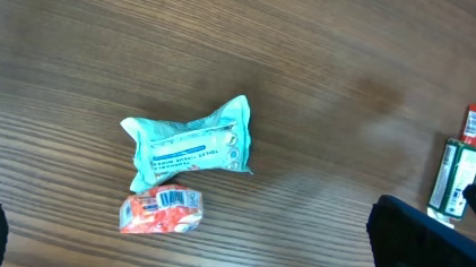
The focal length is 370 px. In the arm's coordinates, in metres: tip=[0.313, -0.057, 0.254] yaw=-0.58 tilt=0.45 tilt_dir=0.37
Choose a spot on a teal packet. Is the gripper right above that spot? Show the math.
Teal packet: at (205, 143)
Going straight down, the gripper lands at: (114, 95)
Error right in the picture ~ 0.078 m
Error up in the picture ~ -0.041 m
Picture right, in the arm's axes = (cos(yaw), sin(yaw)) = (cos(-0.58), sin(-0.58)) = (0.836, -0.548)
Picture up, in the arm's axes = (-sin(yaw), cos(yaw)) = (0.548, 0.836)
Move = error right * picture right + error up * picture up = 0.078 * (0.836, -0.548) + (-0.041) * (0.548, 0.836) = (0.043, -0.077) m
New position = tip + move = (0.313, -0.057) + (0.043, -0.077) = (0.356, -0.134) m
Distance to move = sqrt(0.043**2 + (-0.077)**2) = 0.088 m
Lined up (within 0.02 m)? 0.088 >= 0.02, so no
